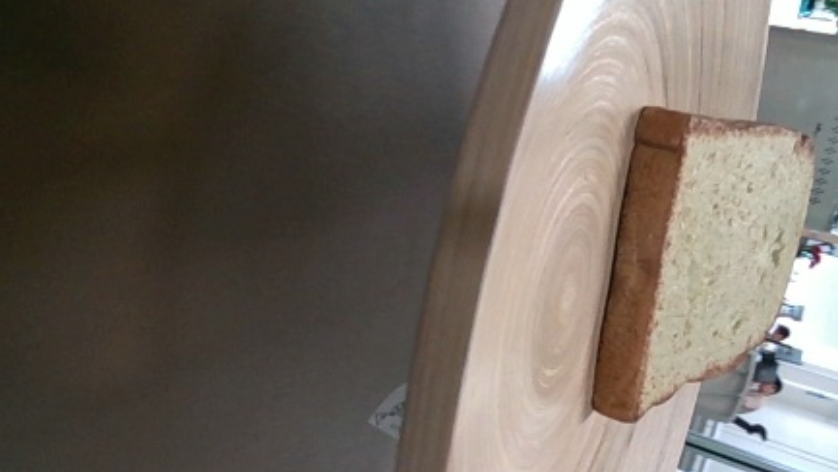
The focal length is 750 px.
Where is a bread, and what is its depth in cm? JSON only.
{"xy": [717, 188], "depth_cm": 22.7}
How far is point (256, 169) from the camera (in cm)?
21.3
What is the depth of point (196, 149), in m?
0.191
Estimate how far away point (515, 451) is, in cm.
18.7
